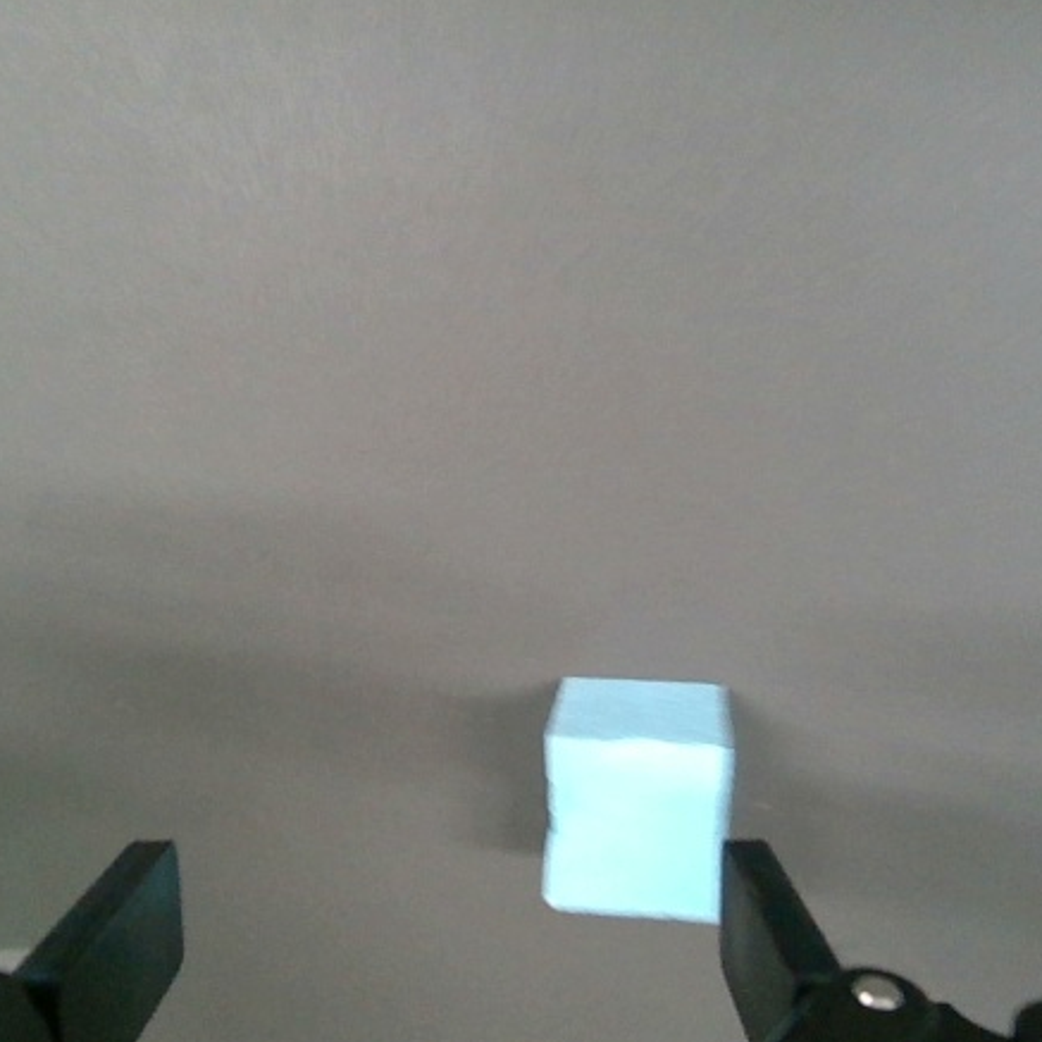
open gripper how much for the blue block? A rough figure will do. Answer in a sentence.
The span of the blue block from edge to edge is 6 cm.
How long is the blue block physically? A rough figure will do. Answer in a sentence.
The longest visible dimension of the blue block is 8 cm.
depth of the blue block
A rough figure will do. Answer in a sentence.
The camera depth at the blue block is 29 cm.
